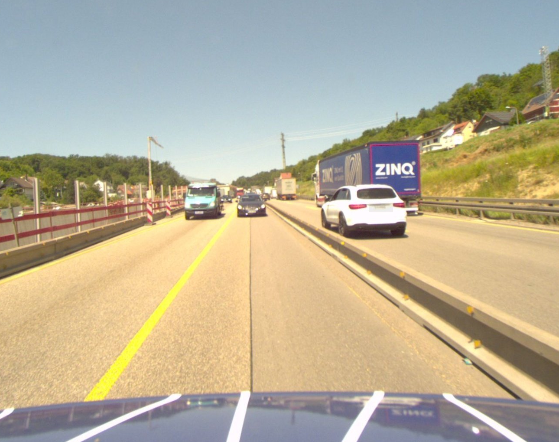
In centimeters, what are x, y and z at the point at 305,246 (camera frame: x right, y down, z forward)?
(70, 72, 1177)

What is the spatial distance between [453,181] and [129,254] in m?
27.0

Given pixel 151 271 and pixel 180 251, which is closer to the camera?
pixel 151 271

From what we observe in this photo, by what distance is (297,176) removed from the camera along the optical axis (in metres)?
70.0

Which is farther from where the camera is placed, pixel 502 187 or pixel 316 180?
pixel 316 180

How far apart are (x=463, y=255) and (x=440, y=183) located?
2461cm

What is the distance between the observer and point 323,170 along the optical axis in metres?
31.9

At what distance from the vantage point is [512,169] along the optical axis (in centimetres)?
2467

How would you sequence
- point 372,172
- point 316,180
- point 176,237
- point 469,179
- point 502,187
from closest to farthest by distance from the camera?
point 176,237, point 372,172, point 502,187, point 469,179, point 316,180

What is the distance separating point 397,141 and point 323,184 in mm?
13109

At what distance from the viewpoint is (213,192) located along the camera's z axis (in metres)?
25.5

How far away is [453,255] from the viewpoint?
9.80 metres

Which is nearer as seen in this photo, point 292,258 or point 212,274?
point 212,274

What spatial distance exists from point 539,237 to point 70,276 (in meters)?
13.0

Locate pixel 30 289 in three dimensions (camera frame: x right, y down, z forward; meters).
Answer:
(-4.72, 1.29, 7.15)

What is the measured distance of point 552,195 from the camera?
65.3ft

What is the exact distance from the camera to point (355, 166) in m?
22.8

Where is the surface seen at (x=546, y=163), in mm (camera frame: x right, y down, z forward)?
(14540, -3214, 22974)

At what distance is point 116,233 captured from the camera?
50.4 feet

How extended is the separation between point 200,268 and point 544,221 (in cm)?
1234

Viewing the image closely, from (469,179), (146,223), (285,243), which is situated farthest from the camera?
(469,179)

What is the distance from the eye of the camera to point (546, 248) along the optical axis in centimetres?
1037

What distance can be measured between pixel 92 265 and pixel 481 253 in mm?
9360
